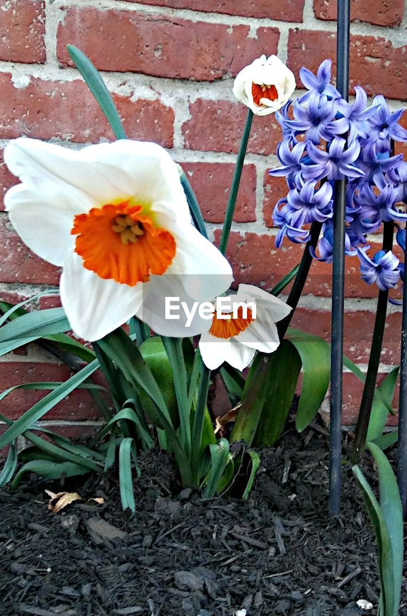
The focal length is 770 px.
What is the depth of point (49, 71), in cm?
63.4
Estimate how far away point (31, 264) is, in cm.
65.4
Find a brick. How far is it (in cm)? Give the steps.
Location: (162, 44)
Edge pixels: (59, 34), (273, 53)
Size in pixels = √((273 - 59)² + (53 - 34)²) = 215 px
Real size ≈ 17.9 cm
Depth = focal length · real size / size in pixels = 770 · 17.9 / 215 = 64.1 cm
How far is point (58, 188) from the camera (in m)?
0.423
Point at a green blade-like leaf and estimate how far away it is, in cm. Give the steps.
Location: (278, 394)
Edge pixels: (266, 446), (290, 343)
Size in pixels = √((290 - 266)² + (446 - 343)²) = 106 px
Real size ≈ 8.2 cm
Depth = focal length · real size / size in pixels = 770 · 8.2 / 106 = 59.6 cm
